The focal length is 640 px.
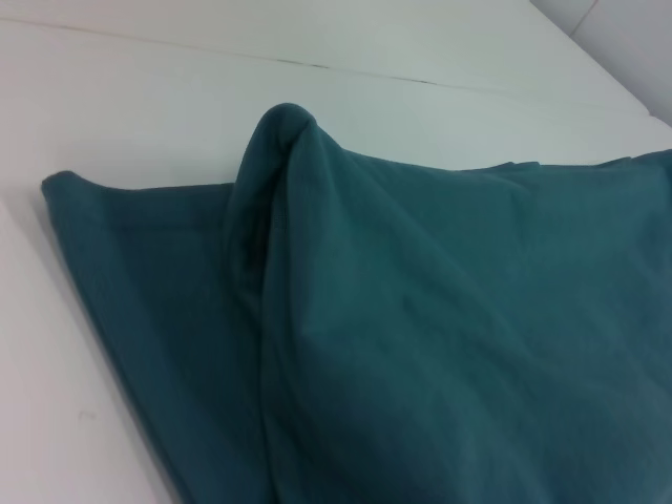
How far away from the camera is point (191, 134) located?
33.6 centimetres

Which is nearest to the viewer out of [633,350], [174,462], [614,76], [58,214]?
[174,462]

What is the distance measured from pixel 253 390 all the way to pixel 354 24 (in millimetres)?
418

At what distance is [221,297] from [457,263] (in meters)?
0.147

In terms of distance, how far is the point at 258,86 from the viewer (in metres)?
0.406

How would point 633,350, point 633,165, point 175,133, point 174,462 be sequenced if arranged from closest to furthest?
point 174,462 < point 175,133 < point 633,350 < point 633,165

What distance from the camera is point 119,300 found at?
23.7 centimetres

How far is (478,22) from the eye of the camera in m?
0.766

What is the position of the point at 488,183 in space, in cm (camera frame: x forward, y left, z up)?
(43.3, -10.8, 5.0)

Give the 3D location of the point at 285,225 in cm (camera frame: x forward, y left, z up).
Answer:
(26.2, 1.8, 1.3)

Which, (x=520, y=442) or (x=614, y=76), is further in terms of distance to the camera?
(x=614, y=76)

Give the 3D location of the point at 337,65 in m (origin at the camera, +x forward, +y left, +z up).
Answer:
(0.487, -0.006, 0.145)

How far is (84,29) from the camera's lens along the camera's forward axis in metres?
0.359

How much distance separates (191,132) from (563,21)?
0.824 meters

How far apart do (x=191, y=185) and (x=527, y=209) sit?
23.9 cm

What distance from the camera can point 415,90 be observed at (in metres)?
0.523

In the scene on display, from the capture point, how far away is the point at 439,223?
0.375m

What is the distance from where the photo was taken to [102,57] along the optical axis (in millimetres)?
349

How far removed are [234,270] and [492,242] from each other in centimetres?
18.5

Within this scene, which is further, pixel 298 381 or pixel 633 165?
pixel 633 165

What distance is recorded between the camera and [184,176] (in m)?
0.308

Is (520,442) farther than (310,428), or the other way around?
(520,442)

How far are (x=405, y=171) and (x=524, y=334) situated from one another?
121mm
